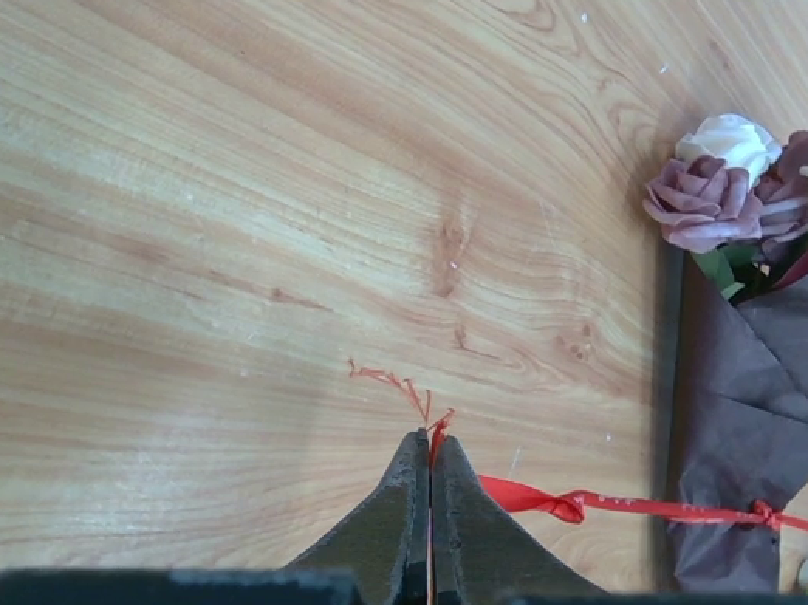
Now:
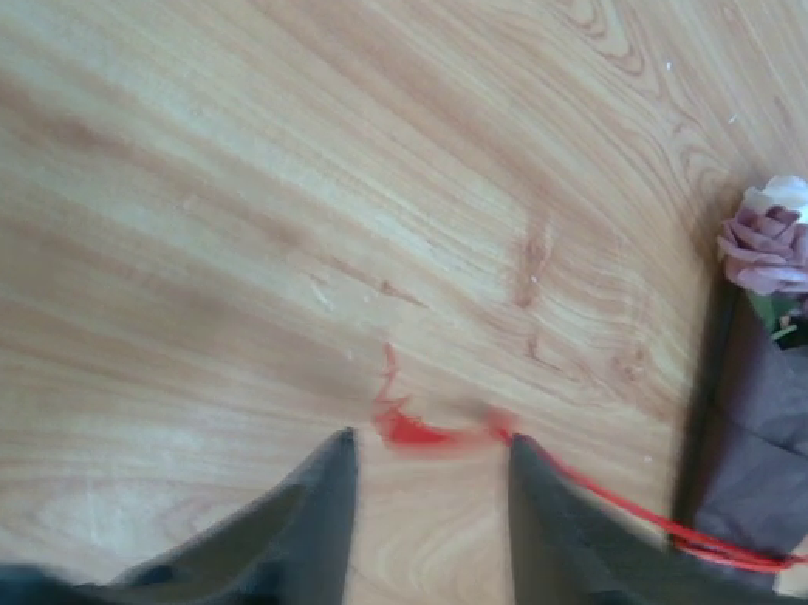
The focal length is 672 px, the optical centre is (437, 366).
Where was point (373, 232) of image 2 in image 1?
[254, 237]
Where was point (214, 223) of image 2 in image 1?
[54, 249]
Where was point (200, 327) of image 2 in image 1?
[55, 366]
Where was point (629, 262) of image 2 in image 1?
[562, 234]
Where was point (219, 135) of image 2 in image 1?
[44, 149]
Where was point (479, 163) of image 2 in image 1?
[371, 146]
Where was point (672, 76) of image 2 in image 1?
[589, 29]
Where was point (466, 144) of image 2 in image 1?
[353, 128]
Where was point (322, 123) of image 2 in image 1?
[173, 122]
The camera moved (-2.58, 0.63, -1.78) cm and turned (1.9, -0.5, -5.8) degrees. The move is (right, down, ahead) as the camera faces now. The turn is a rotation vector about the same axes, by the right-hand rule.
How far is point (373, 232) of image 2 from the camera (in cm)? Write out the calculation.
Same point in image 1: (254, 237)
Lens distortion: small
Corrected for the turn = (254, 237) rotated by (-1.9, 0.5, 5.8) degrees = (274, 243)
Parallax in x = 274 - 373 = -99 px
Pixels from centre = 274 - 437 = -163 px
Depth = (focal length * move right - pixels from centre * move ahead) / parallax = (672 * (-2.58) - (-163) * (-1.78)) / (-99) = (-1733.76 - 290.14) / (-99) = -2023.9 / (-99) = 20.4 cm
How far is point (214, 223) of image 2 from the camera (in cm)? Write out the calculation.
Same point in image 1: (54, 249)
Lens distortion: small
Corrected for the turn = (54, 249) rotated by (-1.9, 0.5, 5.8) degrees = (77, 235)
Parallax in x = 77 - 214 = -137 px
Pixels from centre = 77 - 437 = -360 px
Depth = (focal length * move right - pixels from centre * move ahead) / parallax = (672 * (-2.58) - (-360) * (-1.78)) / (-137) = (-1733.76 - 640.8) / (-137) = -2374.56 / (-137) = 17.3 cm
